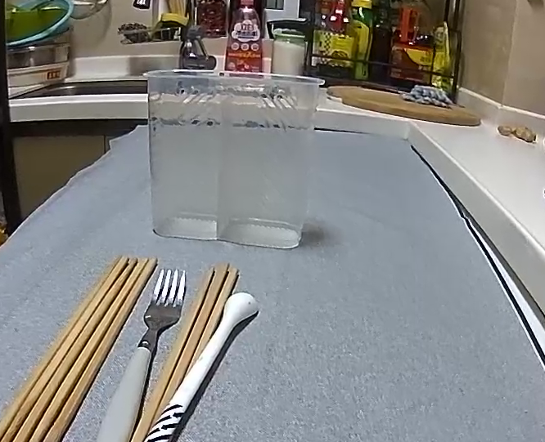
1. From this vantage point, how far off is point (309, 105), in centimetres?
It's roughly 42.7 centimetres from the lens.
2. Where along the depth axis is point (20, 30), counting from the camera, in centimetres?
Maybe 121.0 centimetres.
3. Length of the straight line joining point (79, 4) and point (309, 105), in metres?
Roughly 1.282 metres.
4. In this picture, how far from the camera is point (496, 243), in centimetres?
That's 47.6 centimetres.
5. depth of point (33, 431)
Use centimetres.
That's 22.7 centimetres.
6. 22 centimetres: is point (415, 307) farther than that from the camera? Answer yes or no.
Yes.
